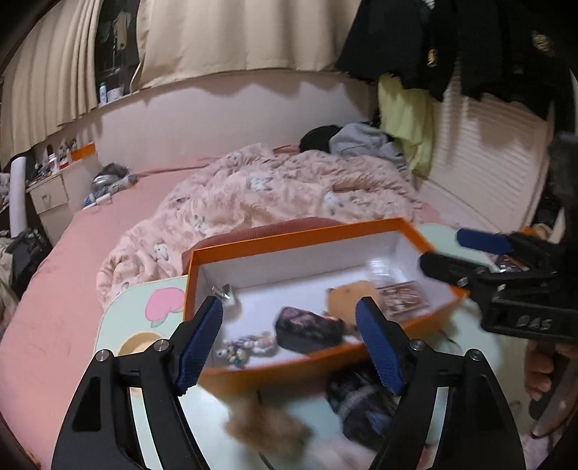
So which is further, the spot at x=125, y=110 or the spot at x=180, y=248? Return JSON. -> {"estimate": "spot at x=125, y=110"}
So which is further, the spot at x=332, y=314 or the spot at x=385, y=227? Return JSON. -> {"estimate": "spot at x=385, y=227"}
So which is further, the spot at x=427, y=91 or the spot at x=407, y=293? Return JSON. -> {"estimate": "spot at x=427, y=91"}
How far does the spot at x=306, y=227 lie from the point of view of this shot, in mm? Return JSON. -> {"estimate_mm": 354}
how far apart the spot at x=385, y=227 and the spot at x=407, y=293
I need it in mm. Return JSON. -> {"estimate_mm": 80}
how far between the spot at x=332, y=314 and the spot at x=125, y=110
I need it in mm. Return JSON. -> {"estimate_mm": 1557}
